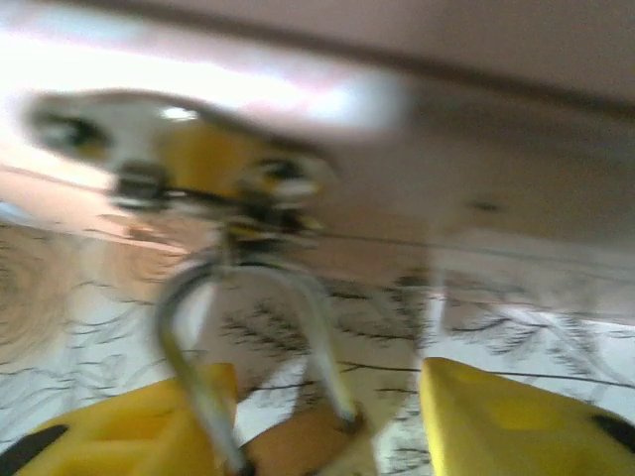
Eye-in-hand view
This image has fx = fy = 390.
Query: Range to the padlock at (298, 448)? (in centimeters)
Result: Somewhere near 9.2cm.
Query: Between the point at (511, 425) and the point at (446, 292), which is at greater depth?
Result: That's the point at (446, 292).
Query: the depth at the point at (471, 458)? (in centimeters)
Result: The depth is 6.3cm.
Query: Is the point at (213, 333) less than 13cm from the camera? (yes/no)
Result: Yes.
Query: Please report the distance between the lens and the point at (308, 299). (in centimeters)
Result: Looks like 10.1cm.
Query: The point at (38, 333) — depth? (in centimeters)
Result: Looks like 9.5cm.
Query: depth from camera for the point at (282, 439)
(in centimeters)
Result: 9.3cm.
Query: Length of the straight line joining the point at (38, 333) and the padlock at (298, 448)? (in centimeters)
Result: It's about 7.0cm.
